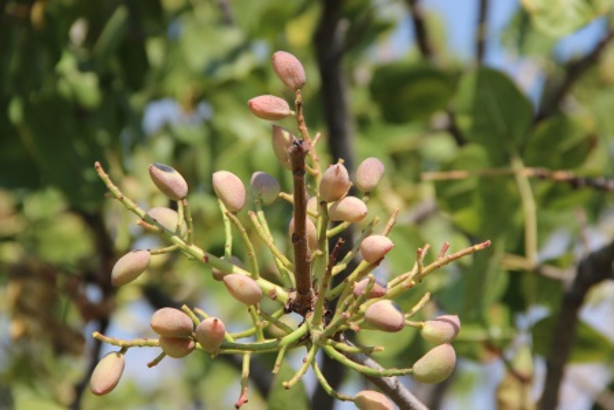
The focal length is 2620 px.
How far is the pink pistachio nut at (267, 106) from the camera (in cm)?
121.2
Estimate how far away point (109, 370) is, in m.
1.189
